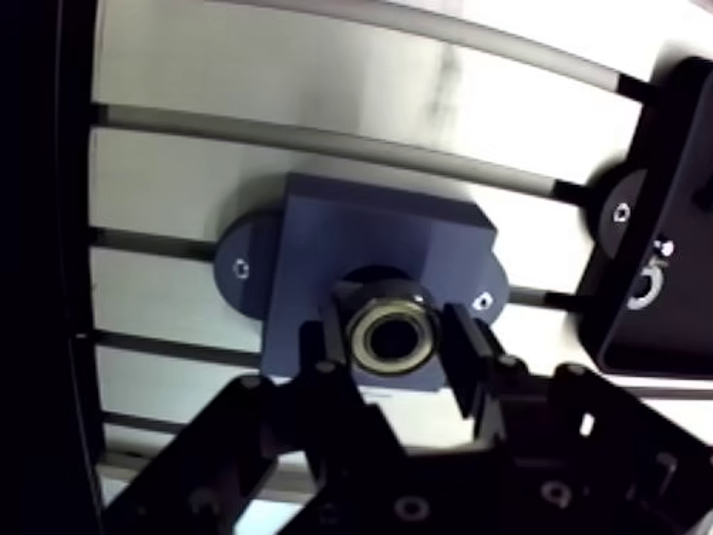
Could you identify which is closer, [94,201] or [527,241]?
[94,201]

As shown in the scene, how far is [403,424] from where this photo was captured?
26.3 cm

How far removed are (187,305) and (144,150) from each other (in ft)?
0.222

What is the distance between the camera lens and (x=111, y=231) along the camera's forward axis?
0.207 m

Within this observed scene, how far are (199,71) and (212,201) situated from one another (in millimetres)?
49

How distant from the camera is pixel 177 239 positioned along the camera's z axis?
21.1 cm

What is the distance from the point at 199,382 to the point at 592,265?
186 millimetres

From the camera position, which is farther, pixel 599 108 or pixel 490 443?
pixel 599 108

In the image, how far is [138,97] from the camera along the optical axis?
17.6 cm

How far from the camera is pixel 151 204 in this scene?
19.6 centimetres

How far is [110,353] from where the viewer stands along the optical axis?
226 millimetres

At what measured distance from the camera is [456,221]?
0.621 feet

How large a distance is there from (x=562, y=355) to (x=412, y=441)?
88 millimetres

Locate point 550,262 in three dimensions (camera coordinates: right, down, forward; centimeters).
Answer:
(8.5, -0.2, 22.8)

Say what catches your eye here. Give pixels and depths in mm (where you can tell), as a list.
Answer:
- slotted table (309, 101): 184 mm
- blue-grey housing (337, 249): 186 mm
- metal ring bearing (392, 327)

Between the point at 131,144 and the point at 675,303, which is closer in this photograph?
the point at 131,144

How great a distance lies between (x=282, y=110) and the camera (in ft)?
0.606

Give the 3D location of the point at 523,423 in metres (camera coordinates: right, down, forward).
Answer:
(0.035, 0.032, 0.107)
